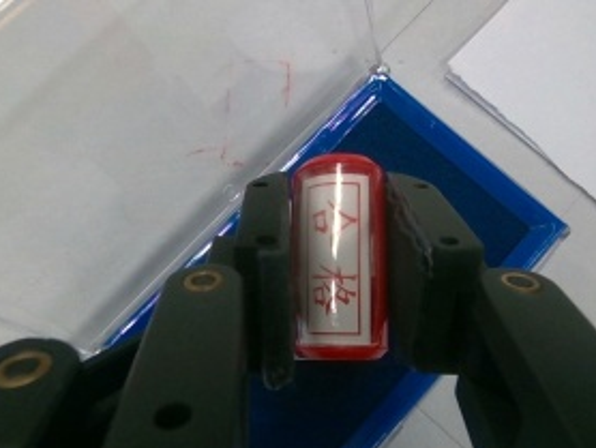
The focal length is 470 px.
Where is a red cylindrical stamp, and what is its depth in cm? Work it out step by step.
Location: (337, 258)
Edge pixels: (337, 153), (341, 359)
Apparent size = √((341 − 337)² + (359 − 153)²) = 206 px
True size ≈ 4.7 cm
Distance = focal length × true size ÷ apparent size = 470 × 4.7 ÷ 206 = 10.7 cm
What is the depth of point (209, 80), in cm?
17.9
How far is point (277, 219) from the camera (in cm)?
9.3
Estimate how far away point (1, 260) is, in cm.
16.6
